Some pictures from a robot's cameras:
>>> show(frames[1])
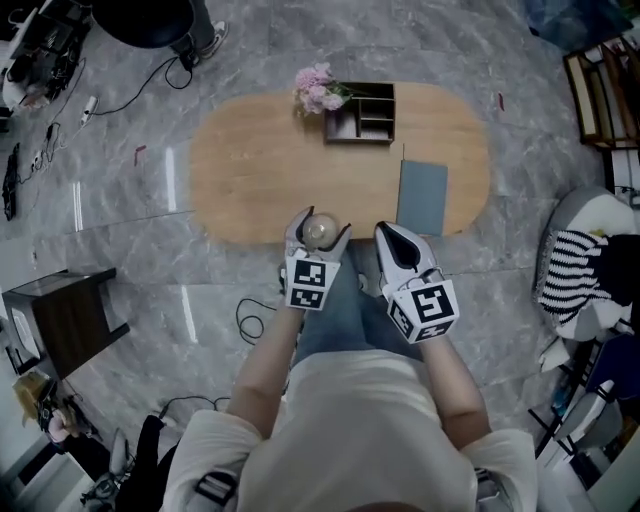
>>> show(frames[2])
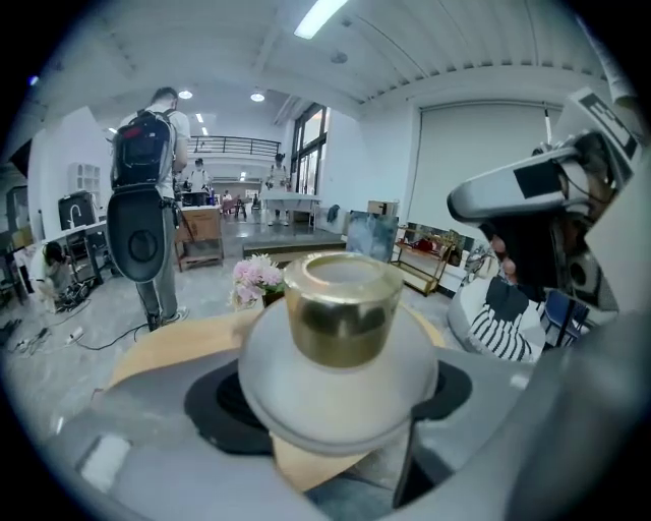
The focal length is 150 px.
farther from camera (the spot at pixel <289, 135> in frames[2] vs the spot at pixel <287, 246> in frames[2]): the spot at pixel <289, 135> in frames[2]
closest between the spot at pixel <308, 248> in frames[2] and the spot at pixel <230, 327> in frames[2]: the spot at pixel <230, 327> in frames[2]
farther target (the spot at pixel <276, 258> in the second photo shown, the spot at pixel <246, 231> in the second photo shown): the spot at pixel <246, 231> in the second photo shown
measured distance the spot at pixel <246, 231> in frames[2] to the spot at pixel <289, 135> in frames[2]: 4.75 meters
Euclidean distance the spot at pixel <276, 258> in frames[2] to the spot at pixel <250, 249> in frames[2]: 0.38 meters
